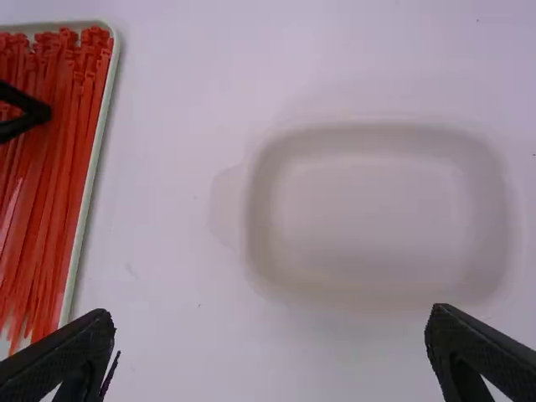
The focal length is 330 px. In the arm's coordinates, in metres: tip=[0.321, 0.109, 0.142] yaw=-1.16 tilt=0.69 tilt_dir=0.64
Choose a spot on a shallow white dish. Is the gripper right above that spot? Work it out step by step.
Shallow white dish: pixel (377, 218)
Going straight down, the gripper lands at: (312, 294)
Gap right in the image ≈ 0.055 m
Gap up in the image ≈ 0.060 m
Image right, in the arm's axes = (cos(yaw), sin(yaw)) = (cos(-1.16), sin(-1.16)) = (0.399, -0.917)
Image up, in the arm's axes = (-sin(yaw), cos(yaw)) = (0.917, 0.399)
Move = gap right · image right + gap up · image up = 0.055 · (0.399, -0.917) + 0.060 · (0.917, 0.399) = (0.077, -0.026) m
Goal = tip + move = (0.321, 0.109) + (0.077, -0.026) = (0.398, 0.083) m
Length of the move = √(0.077² + (-0.026)²) = 0.081 m
Lined up (within 0.02 m)? 0.081 ≥ 0.02, so no
